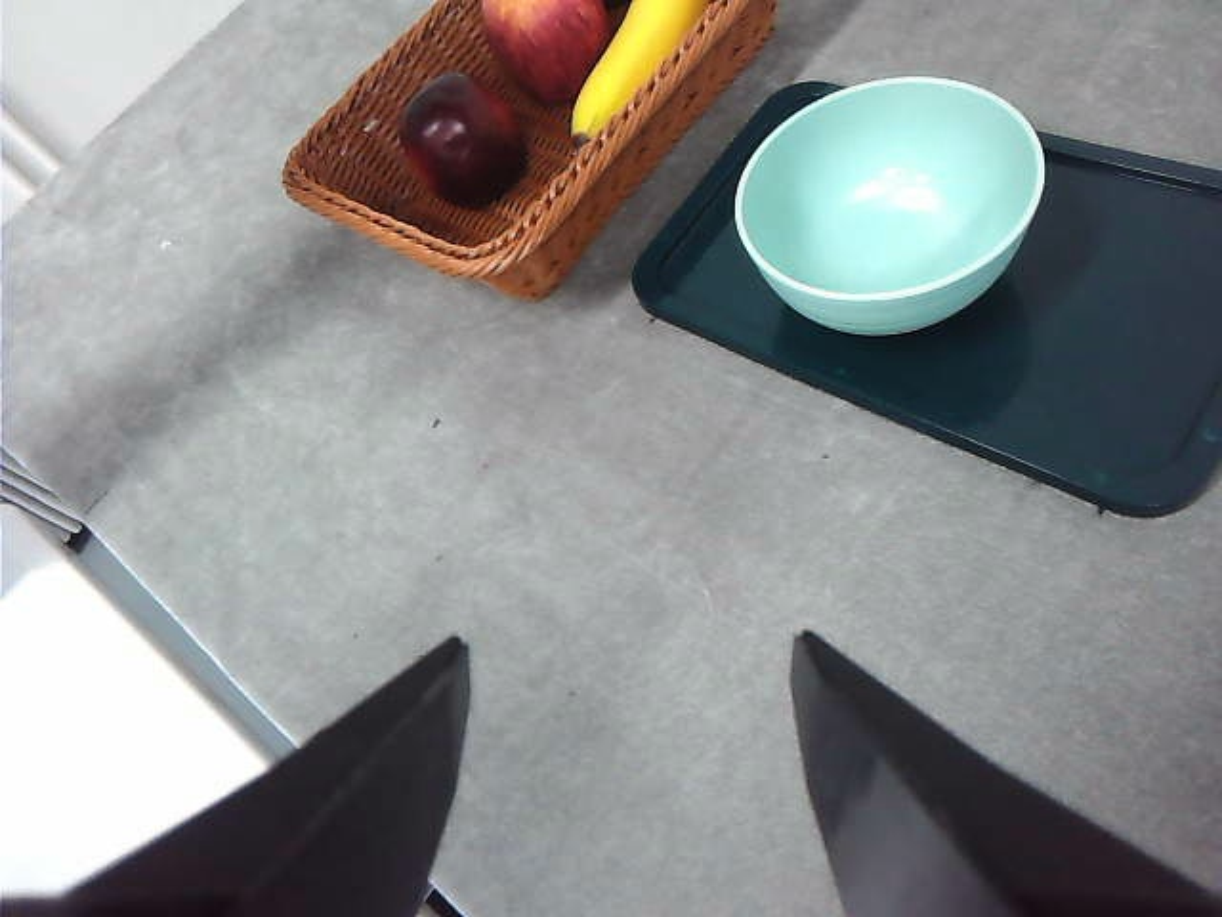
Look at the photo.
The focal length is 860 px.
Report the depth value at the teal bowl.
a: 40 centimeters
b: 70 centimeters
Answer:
a: 40 centimeters
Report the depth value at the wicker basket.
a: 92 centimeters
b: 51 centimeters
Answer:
b: 51 centimeters
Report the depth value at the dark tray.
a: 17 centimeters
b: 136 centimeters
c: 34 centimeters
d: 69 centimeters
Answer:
c: 34 centimeters
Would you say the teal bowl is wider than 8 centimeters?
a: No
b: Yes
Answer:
b: Yes
